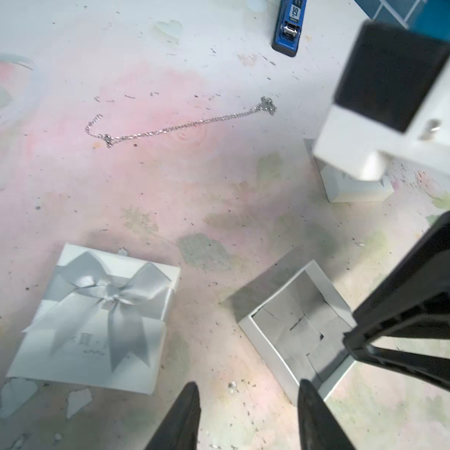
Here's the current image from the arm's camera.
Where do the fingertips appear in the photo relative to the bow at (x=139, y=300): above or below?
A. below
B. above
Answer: A
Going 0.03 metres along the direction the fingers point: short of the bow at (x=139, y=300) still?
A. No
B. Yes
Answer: B
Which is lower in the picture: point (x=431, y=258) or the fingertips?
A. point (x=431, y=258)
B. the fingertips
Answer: B
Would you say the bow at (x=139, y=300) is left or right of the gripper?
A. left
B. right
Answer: A
